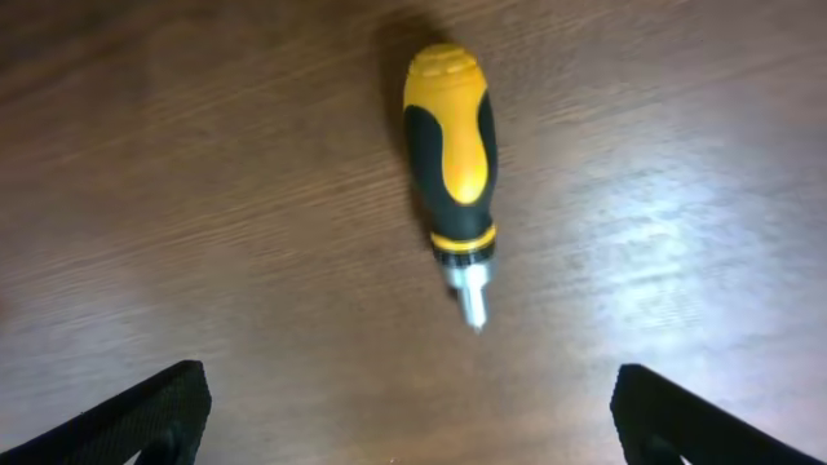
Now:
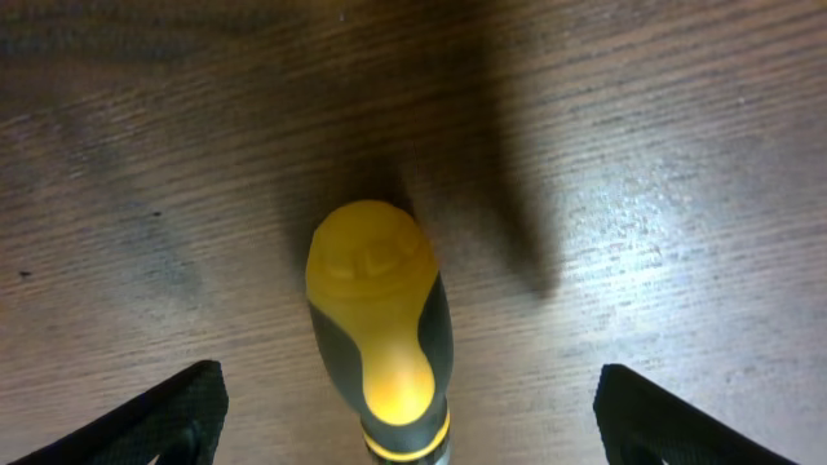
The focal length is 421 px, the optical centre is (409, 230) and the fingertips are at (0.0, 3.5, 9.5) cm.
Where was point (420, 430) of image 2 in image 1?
[477, 212]
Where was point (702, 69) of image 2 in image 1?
out of view
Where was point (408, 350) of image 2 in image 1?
[472, 131]
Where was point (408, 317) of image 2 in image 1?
[471, 103]
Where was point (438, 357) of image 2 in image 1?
[490, 147]
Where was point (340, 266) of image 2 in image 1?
[431, 68]
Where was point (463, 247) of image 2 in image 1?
[501, 94]
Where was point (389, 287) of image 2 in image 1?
[461, 80]
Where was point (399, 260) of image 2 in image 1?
[467, 66]
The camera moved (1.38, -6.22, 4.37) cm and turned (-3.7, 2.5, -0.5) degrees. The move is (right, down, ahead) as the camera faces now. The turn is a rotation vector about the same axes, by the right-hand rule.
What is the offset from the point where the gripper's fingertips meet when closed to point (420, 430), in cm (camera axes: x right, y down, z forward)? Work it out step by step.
Same point in image 1: (477, 212)
Lens distortion: small
Corrected for the turn = (477, 212) rotated by (3.7, -2.5, 0.5) degrees = (459, 185)
Parallax in y = 185 - 430 = -245 px
Pixels from centre = 185 - 230 = -45 px
Depth = (focal length * move down - pixels from centre * move ahead) / parallax = (421 * (-6.22) - (-45) * 4.37) / (-245) = (-2618.62 - (-196.65)) / (-245) = -2421.97 / (-245) = 9.9 cm
Right of the camera = (x - centre x) * depth / focal length = (420 - 409) * 9.9 / 421 = 0.3 cm
Down from the camera = (y - centre y) * depth / focal length = (430 - 230) * 9.9 / 421 = 4.7 cm
Offset = (right, down, depth) - fingertips = (0.3, 4.7, 9.9) - (0.0, 3.5, 9.5) = (0.3, 1.2, 0.4) cm
Between the fingers? maybe
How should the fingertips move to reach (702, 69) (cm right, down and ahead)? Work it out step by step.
Same point in image 1: out of view, so can't triangulate
Depth by eye ≈ 8.2 cm
Right of the camera = (x - centre x) * depth / focal length = (702 - 409) * 8.2 / 421 = 5.7 cm
Down from the camera = (y - centre y) * depth / focal length = (69 - 230) * 8.2 / 421 = -3.1 cm
Offset = (right, down, depth) - fingertips = (5.7, -3.1, 8.2) - (0.0, 3.5, 9.5) = (5.7, -6.6, -1.3) cm
Between the fingers? no
